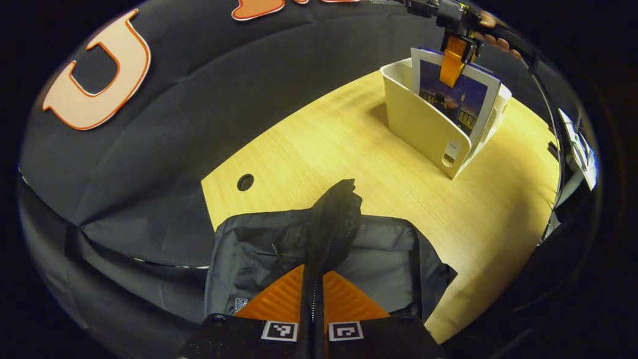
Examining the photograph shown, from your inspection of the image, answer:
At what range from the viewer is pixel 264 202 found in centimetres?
47.6

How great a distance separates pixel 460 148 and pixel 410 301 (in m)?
0.327

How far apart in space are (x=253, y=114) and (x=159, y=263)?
0.758 metres

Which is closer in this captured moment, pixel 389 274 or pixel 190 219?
pixel 389 274

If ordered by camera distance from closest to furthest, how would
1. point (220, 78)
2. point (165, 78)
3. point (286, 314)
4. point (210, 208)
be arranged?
1. point (286, 314)
2. point (165, 78)
3. point (220, 78)
4. point (210, 208)

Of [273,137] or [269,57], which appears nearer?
[269,57]

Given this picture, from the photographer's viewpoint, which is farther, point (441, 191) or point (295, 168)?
point (295, 168)

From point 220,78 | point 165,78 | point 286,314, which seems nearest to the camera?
point 286,314

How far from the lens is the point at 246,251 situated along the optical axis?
33.8cm

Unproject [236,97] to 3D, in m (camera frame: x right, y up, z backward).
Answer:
(-0.212, 0.250, -0.439)

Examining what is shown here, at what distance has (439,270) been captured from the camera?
26.0 centimetres

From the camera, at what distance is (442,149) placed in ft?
1.135

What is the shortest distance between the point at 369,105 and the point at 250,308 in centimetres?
62.2

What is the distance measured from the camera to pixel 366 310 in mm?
76

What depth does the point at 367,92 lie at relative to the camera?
593 millimetres

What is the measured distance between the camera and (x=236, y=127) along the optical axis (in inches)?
20.57

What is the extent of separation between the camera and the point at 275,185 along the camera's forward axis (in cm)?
49.5

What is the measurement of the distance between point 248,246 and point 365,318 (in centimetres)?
32.2

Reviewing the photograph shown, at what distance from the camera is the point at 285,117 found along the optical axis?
2.023 ft

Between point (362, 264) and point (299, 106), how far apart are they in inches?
22.01

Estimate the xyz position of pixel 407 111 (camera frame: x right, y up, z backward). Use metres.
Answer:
(0.190, 0.168, -0.365)

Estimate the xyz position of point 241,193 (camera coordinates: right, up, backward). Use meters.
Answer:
(-0.220, -0.041, -0.515)

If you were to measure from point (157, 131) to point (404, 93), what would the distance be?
1.891ft
